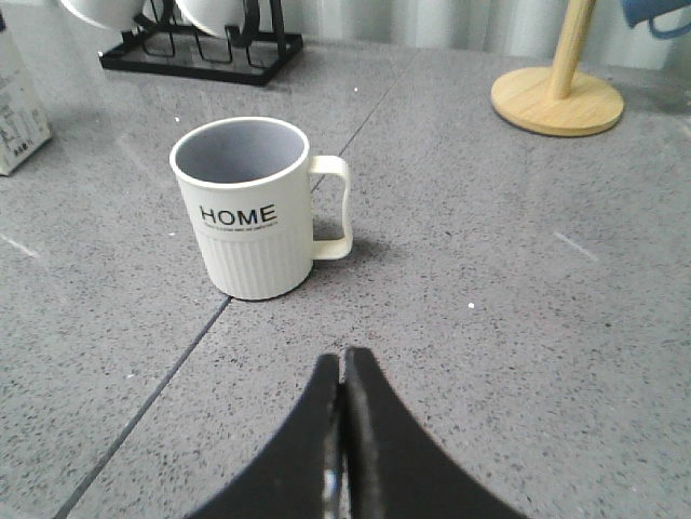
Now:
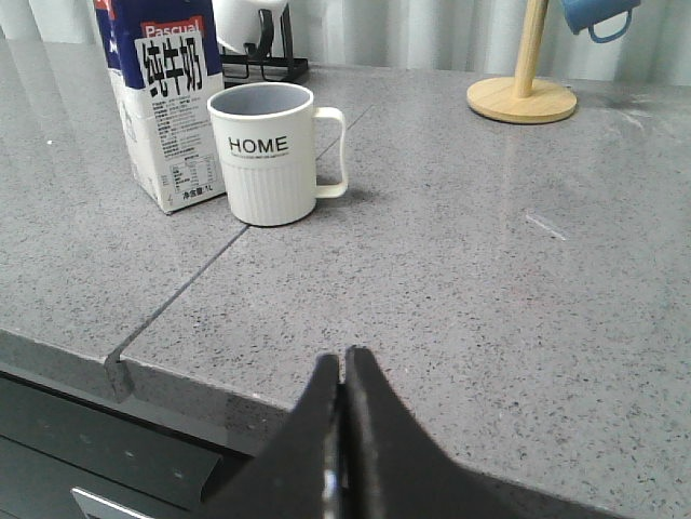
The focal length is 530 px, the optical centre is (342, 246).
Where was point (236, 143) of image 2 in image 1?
[210, 213]
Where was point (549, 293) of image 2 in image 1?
[607, 423]
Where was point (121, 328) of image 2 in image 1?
[68, 473]
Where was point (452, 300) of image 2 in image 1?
[486, 431]
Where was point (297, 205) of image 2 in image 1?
[289, 276]
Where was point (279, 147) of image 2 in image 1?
[264, 217]
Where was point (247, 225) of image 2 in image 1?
[229, 298]
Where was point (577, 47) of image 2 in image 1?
[620, 25]
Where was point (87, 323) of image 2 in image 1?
[27, 464]
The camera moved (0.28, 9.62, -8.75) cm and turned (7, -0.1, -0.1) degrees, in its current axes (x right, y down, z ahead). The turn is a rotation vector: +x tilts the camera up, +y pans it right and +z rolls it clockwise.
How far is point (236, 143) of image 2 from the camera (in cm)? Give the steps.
Same point in image 1: (210, 213)
Lens distortion: small
Corrected for the turn = (210, 213) rotated by (-7, 0.1, 0.1) degrees = (211, 278)
Parallax in y = 278 − 143 = 135 px
Pixels from centre = 278 − 246 = 32 px
Depth = (focal length × move down − pixels from centre × move ahead) ÷ parallax = (530 × 9.62 − 32 × (-8.75)) ÷ 135 = (5098.6 − (-280)) ÷ 135 = 5378.6 ÷ 135 = 39.8 cm
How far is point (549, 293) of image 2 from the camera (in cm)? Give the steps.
Same point in image 1: (607, 423)
Lens distortion: small
Corrected for the turn = (607, 423) rotated by (-7, 0.1, 0.1) degrees = (621, 499)
Parallax in y = 499 − 293 = 206 px
Pixels from centre = 499 − 246 = 253 px
Depth = (focal length × move down − pixels from centre × move ahead) ÷ parallax = (530 × 9.62 − 253 × (-8.75)) ÷ 206 = (5098.6 − (-2213.75)) ÷ 206 = 7312.35 ÷ 206 = 35.5 cm
